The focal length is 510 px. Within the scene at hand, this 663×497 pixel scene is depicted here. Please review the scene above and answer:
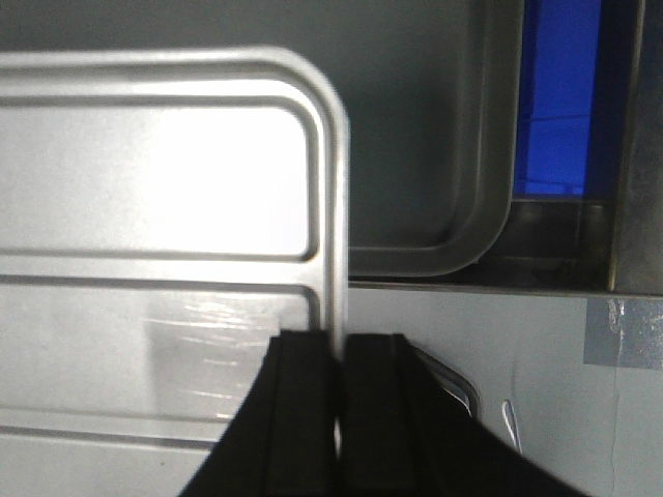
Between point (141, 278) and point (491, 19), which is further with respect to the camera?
point (491, 19)

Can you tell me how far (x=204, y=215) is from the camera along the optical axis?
0.434 feet

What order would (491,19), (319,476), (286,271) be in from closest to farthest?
(319,476) < (286,271) < (491,19)

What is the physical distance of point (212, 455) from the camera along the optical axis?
2.92 inches

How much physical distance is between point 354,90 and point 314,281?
13.5 cm

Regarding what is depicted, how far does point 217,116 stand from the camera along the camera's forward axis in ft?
0.419

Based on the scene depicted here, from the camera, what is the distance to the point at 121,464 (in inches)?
5.81

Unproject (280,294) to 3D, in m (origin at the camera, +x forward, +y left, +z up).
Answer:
(0.131, 0.013, -0.016)

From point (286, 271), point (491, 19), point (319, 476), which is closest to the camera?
point (319, 476)

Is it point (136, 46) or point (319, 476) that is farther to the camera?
point (136, 46)

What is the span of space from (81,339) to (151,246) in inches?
1.31

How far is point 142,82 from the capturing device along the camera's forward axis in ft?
0.419

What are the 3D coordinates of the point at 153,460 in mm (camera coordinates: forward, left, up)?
(145, 50, -65)

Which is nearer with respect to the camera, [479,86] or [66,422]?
[66,422]

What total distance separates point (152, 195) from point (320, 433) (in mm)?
80

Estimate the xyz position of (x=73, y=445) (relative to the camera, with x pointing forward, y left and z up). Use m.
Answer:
(0.149, 0.074, -0.062)

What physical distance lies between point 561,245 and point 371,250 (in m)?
0.092

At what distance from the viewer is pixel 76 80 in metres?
0.130

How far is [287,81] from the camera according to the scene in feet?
0.399

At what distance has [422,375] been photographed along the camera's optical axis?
0.094 meters

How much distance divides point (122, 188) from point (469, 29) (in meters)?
0.170

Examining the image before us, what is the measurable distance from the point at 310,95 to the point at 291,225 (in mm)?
32

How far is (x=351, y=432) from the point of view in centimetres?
8.2
